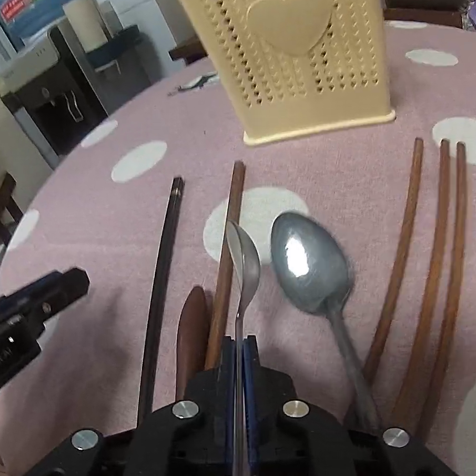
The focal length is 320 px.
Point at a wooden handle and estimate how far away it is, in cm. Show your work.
Position in the image: (192, 324)
Endpoints: (176, 341), (207, 345)
Span in the image = √((207 - 176)² + (345 - 341)²) = 31 px
True span ≈ 1.5 cm
Depth = focal length × true span / span in the image = 320 × 1.5 / 31 = 15.5 cm
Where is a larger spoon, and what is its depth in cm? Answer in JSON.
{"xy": [308, 261], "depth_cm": 14.7}
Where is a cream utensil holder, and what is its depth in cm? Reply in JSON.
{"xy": [290, 56], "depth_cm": 19.4}
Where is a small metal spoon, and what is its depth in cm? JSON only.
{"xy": [245, 261], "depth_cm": 14.6}
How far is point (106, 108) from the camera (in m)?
0.818
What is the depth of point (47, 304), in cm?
14.6
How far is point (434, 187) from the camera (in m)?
0.170
